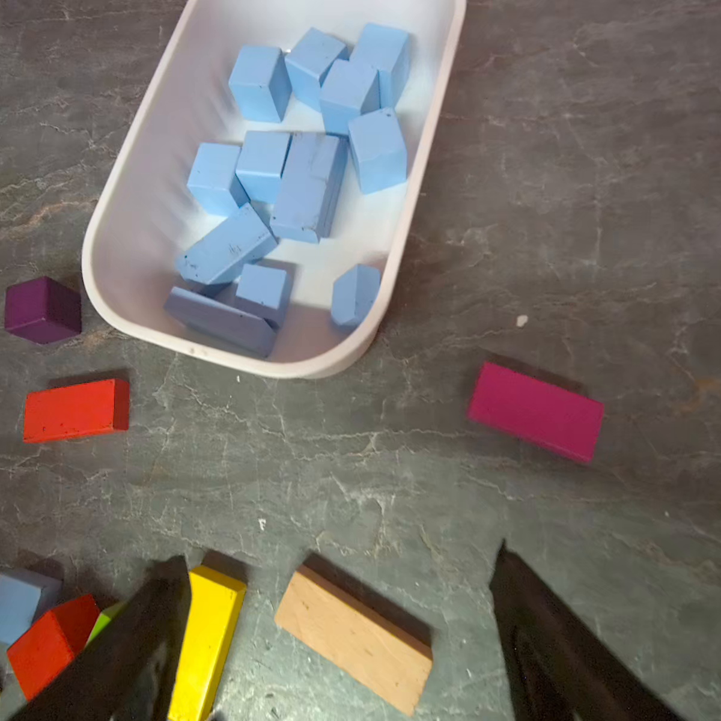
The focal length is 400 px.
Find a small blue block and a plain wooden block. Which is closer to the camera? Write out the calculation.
Small blue block: pixel (261, 86), depth ≈ 26.3 cm
Plain wooden block: pixel (341, 629), depth ≈ 19.5 cm
Depths: 19.5 < 26.3
Closer to the camera: plain wooden block
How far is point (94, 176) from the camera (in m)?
0.309
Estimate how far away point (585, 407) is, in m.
0.202
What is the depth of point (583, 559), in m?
0.199
